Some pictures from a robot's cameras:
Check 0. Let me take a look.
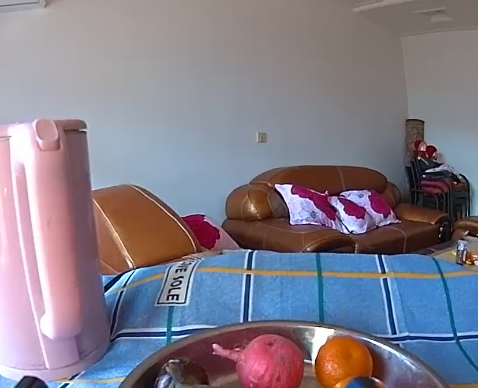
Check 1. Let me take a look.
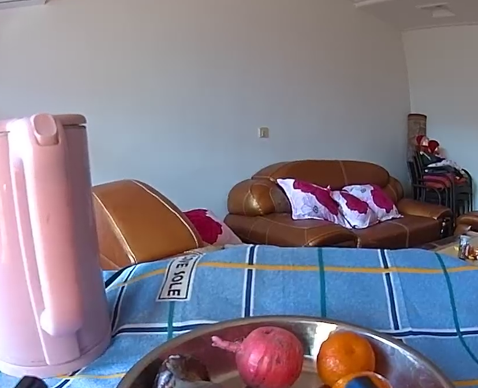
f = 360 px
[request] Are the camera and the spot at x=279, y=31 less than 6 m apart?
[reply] yep
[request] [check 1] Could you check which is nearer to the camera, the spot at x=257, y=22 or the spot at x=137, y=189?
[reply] the spot at x=137, y=189
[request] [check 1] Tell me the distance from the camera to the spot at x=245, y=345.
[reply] 0.24 m
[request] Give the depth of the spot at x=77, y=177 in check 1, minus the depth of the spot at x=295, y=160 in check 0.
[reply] -2.94 m
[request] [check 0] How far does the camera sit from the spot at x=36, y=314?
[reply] 0.24 m
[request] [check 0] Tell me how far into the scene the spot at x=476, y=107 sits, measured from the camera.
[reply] 3.56 m
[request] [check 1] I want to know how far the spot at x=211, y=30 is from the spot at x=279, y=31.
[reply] 0.73 m
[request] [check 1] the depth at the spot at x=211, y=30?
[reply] 2.70 m
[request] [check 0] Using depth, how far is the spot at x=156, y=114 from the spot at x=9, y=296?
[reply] 2.39 m
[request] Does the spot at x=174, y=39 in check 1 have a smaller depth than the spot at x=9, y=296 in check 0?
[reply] nope
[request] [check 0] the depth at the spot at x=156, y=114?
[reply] 2.50 m
